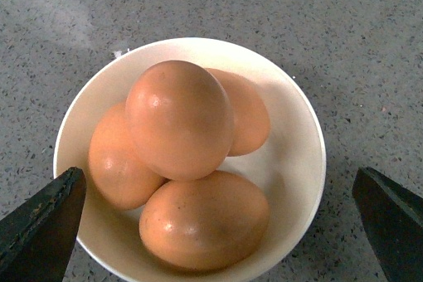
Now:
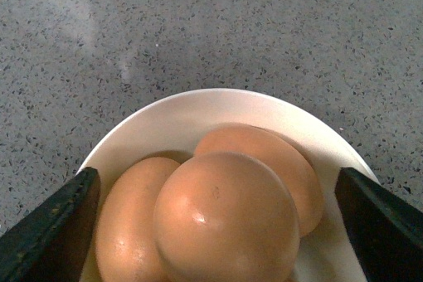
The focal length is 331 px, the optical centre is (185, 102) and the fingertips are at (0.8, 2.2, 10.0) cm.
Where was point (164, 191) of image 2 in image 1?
[129, 92]
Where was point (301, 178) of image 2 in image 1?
[248, 100]
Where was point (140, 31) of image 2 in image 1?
[123, 11]
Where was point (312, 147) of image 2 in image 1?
[261, 82]
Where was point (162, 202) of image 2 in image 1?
[128, 101]
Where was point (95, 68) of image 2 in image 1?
[86, 43]
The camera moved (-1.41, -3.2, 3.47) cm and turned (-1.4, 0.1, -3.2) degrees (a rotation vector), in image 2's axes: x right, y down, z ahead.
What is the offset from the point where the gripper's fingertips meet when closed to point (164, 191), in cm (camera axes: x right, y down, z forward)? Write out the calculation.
Match in image 1: (129, 92)
Lens distortion: small
With the camera's turn undone = (129, 92) rotated by (1.4, -0.1, 3.2) degrees = (129, 81)
Shift in y = 81 - 191 = -110 px
Pixels from centre = 81 - 102 = -21 px
Depth = (focal length * move down - pixels from centre * move ahead) / shift = (331 * (-3.2) - (-21) * 3.47) / (-110) = (-1059.2 - (-72.87)) / (-110) = -986.33 / (-110) = 9.0 cm
Right of the camera = (x - centre x) * depth / focal length = (164 - 185) * 9.0 / 331 = -0.6 cm
Down from the camera = (y - centre y) * depth / focal length = (191 - 102) * 9.0 / 331 = 2.4 cm
Offset = (right, down, depth) - fingertips = (-0.6, 2.4, 9.0) - (0.8, 2.2, 10.0) = (-1.4, 0.2, -1.0) cm
Between the fingers? yes
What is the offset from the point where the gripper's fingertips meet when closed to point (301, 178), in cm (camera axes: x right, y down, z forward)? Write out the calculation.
Match in image 1: (248, 100)
Lens distortion: small
With the camera's turn undone = (248, 100) rotated by (1.4, -0.1, 3.2) degrees = (248, 95)
Shift in y = 95 - 178 = -83 px
Pixels from centre = 95 - 102 = -7 px
Depth = (focal length * move down - pixels from centre * move ahead) / shift = (331 * (-3.2) - (-7) * 3.47) / (-83) = (-1059.2 - (-24.29)) / (-83) = -1034.91 / (-83) = 12.5 cm
Right of the camera = (x - centre x) * depth / focal length = (301 - 185) * 12.5 / 331 = 4.4 cm
Down from the camera = (y - centre y) * depth / focal length = (178 - 102) * 12.5 / 331 = 2.9 cm
Offset = (right, down, depth) - fingertips = (4.4, 2.9, 12.5) - (0.8, 2.2, 10.0) = (3.6, 0.7, 2.5) cm
Between the fingers? no
